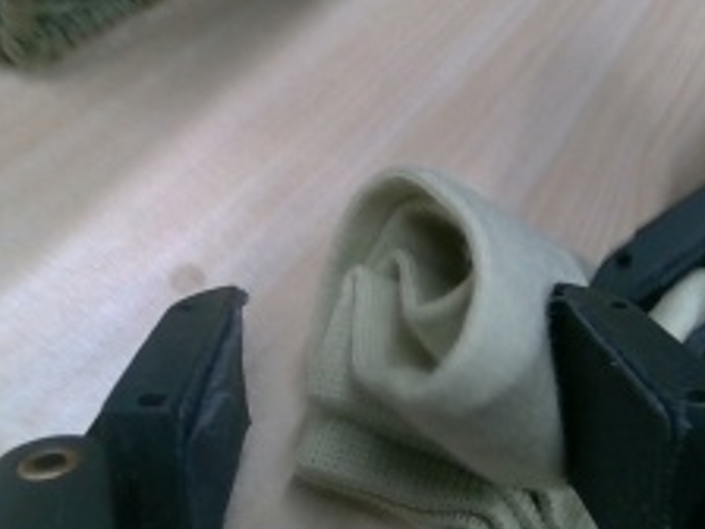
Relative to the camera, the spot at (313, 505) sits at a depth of 11.0 cm.
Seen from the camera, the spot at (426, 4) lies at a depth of 18.9 cm.
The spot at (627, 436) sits 7.3 cm from the camera.
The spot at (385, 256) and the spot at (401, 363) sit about 1.9 cm from each other.
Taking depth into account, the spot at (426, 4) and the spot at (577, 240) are 7.7 cm apart.
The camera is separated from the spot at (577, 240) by 16.3 cm.
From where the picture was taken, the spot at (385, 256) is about 10.2 cm away.
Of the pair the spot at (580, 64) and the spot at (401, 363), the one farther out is the spot at (580, 64).
